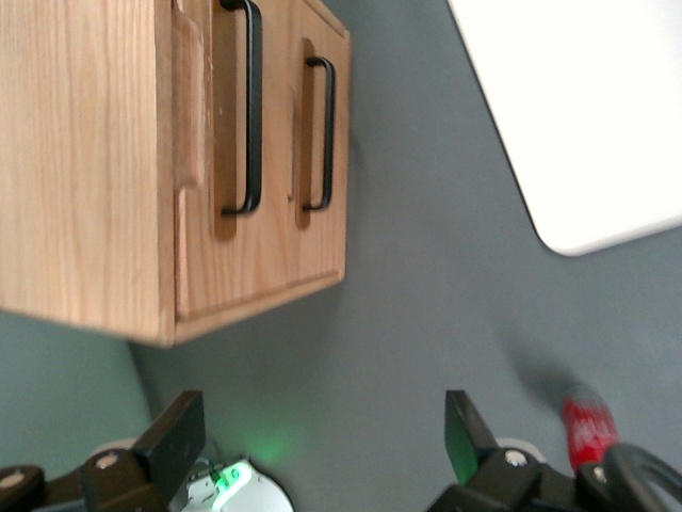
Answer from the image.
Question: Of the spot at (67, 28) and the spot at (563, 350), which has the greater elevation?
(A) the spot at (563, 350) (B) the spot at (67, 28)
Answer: B

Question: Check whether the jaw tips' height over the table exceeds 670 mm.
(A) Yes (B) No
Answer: B

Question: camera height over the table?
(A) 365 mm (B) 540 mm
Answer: B

